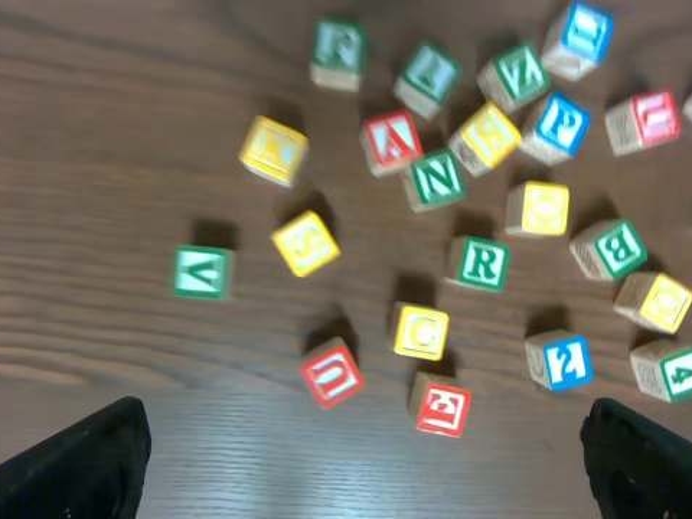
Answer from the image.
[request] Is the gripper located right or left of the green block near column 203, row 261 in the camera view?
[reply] right
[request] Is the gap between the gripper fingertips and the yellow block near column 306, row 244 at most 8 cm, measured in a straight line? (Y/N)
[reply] N
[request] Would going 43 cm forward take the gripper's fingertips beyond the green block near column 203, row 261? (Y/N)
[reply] Y
